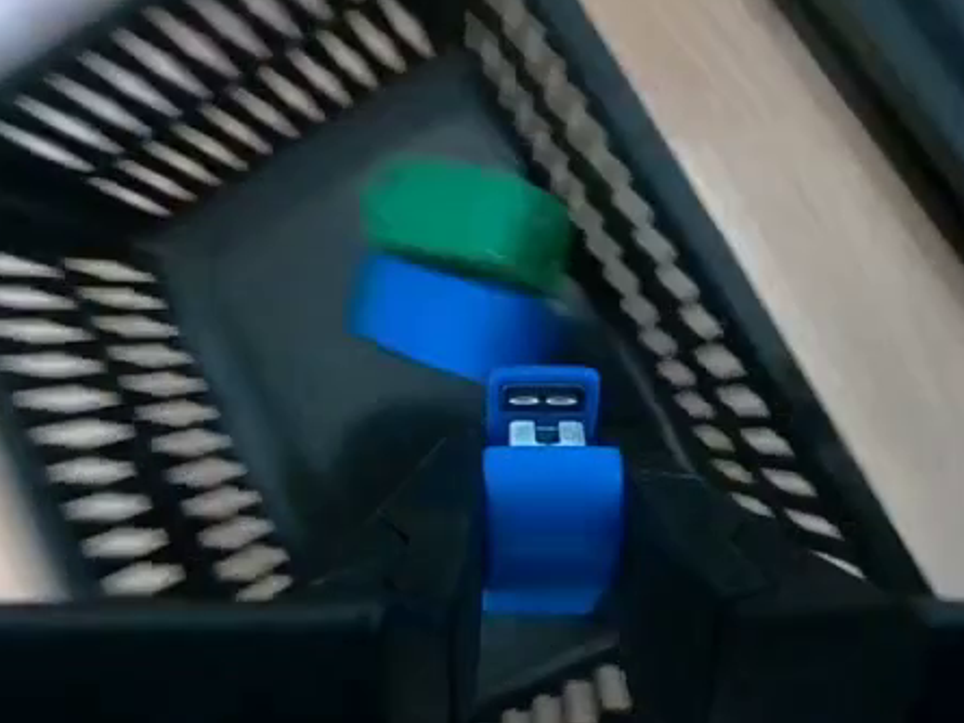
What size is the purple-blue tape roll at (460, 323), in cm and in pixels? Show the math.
Physical span ≈ 4.0 cm
Edge pixels: (359, 297), (553, 351)
Span in pixels = √((553 - 359)² + (351 - 297)²) = 201 px
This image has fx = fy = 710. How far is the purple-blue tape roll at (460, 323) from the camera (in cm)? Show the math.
Depth = focal length × physical span / span in pixels = 710 × 4.0 / 201 = 14.1 cm
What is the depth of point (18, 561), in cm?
16.9
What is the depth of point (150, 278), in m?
0.16
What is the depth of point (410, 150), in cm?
15.6
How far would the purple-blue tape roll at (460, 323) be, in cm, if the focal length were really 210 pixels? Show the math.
Depth = focal length × physical span / span in pixels = 210 × 4.0 / 201 = 4.2 cm
